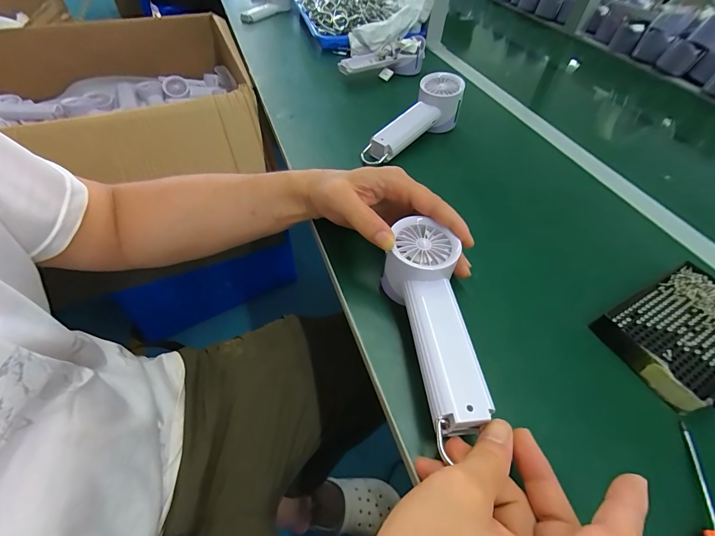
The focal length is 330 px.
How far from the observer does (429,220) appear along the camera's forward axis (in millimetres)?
297

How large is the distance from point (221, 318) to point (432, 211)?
1087 millimetres

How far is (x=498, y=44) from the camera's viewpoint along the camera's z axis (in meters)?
1.076

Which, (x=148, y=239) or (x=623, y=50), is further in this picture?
(x=623, y=50)

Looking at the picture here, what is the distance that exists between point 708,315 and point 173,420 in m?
0.533

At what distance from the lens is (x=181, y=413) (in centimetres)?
35.7

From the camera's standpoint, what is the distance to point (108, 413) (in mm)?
283

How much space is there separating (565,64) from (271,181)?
3.105ft

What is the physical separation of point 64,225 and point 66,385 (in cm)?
13.7

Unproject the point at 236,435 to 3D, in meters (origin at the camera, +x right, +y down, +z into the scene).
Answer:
(-0.140, 0.192, 0.376)

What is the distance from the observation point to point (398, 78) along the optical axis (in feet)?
2.082

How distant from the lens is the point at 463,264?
12.04 inches

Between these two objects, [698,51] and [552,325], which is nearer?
[552,325]

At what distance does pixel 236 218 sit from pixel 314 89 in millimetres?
356

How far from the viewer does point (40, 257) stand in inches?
11.06

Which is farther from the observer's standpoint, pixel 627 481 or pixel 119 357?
pixel 119 357

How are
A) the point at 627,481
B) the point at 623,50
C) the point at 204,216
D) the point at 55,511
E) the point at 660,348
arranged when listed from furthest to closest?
the point at 623,50, the point at 204,216, the point at 660,348, the point at 55,511, the point at 627,481

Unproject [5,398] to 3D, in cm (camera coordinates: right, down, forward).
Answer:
(-22.0, 8.1, 20.4)

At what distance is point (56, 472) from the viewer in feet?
0.759

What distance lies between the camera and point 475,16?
43.51 inches

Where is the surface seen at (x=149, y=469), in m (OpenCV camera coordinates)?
(-0.182, 0.177, 0.286)

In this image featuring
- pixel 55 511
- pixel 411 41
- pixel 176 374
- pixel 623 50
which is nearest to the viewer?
pixel 55 511

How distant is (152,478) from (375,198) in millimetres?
317
